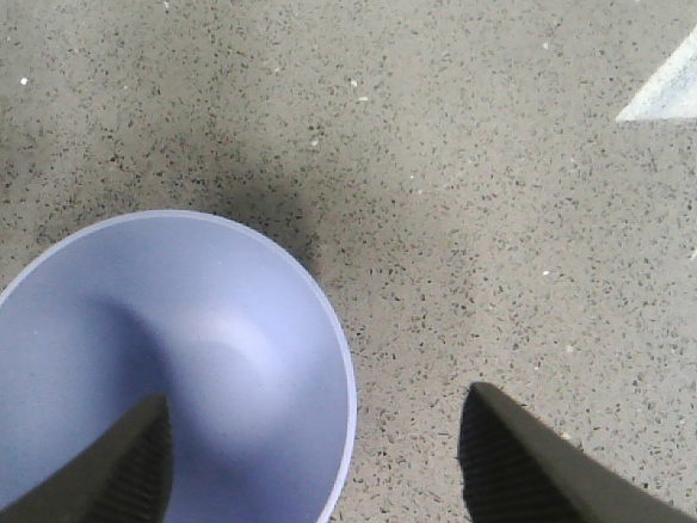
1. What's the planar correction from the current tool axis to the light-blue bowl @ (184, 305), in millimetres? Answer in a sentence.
The sideways and vertical offset from the gripper's axis to the light-blue bowl @ (184, 305) is 62 millimeters to the left and 39 millimeters down.
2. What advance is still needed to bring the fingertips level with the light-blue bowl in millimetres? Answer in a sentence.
Projected onto the approach axis, the distance from the fingertips to the light-blue bowl comes to 155 millimeters.
